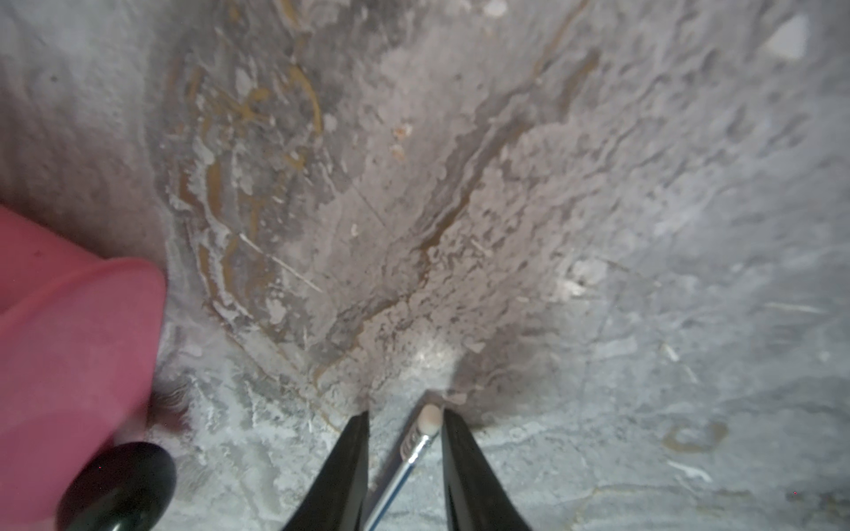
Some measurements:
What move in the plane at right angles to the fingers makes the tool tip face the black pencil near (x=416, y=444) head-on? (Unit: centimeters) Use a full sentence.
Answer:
Aiming the tool tip at the black pencil near (x=416, y=444) without moving forward requires 0.2 cm to the right and 0.7 cm down.
